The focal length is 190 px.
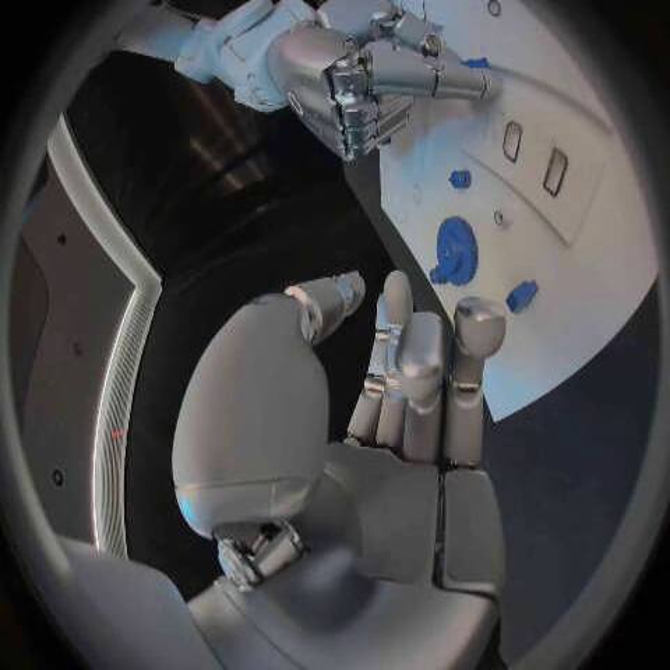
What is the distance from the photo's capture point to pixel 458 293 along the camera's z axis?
210 millimetres
